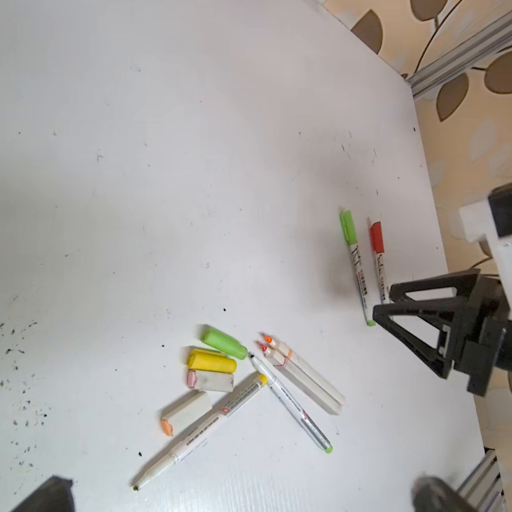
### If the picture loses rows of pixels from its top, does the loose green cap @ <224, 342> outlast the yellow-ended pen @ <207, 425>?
No

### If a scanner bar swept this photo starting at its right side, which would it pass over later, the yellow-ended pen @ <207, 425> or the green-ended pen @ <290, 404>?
The yellow-ended pen

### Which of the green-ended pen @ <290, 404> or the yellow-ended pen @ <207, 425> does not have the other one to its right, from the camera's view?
The green-ended pen

